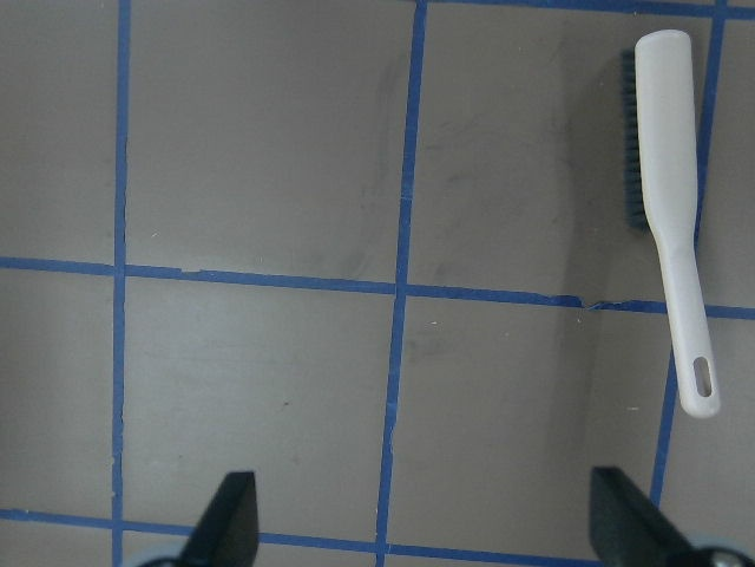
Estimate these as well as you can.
Q1. How long is the handle at column 690, row 337 in reality? Use a full sentence.
A1. At its longest, the handle at column 690, row 337 measures roughly 12.2 centimetres.

